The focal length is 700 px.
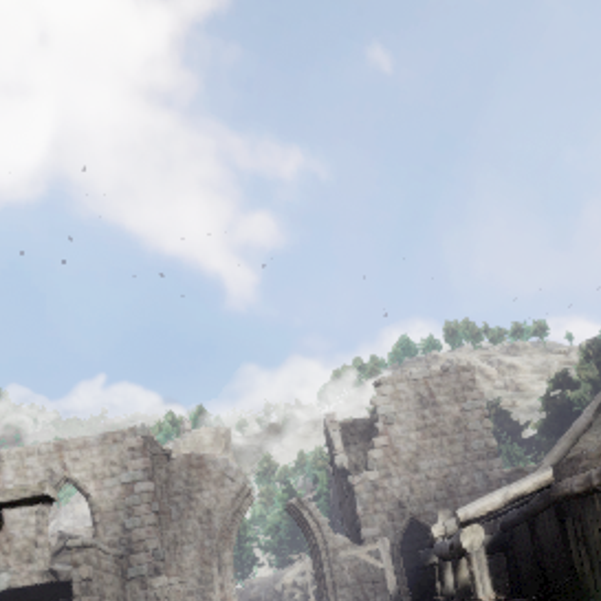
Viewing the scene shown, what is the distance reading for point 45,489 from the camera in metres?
7.34

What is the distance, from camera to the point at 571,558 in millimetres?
13920

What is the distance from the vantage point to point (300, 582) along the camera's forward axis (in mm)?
61055

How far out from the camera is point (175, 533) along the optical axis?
1003 inches

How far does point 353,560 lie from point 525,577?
28.4ft

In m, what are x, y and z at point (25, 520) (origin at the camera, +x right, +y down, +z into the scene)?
(-9.41, 7.87, 25.40)

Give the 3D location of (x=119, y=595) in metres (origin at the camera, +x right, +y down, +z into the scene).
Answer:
(-5.82, 9.86, 23.24)

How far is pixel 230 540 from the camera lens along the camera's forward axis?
1003 inches

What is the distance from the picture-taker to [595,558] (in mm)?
12777

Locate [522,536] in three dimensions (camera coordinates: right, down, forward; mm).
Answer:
(5966, 6333, 17557)

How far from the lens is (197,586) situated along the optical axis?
2465 centimetres

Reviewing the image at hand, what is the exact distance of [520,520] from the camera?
1732 cm

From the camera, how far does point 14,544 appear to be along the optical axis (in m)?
25.0

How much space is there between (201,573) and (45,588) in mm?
5628
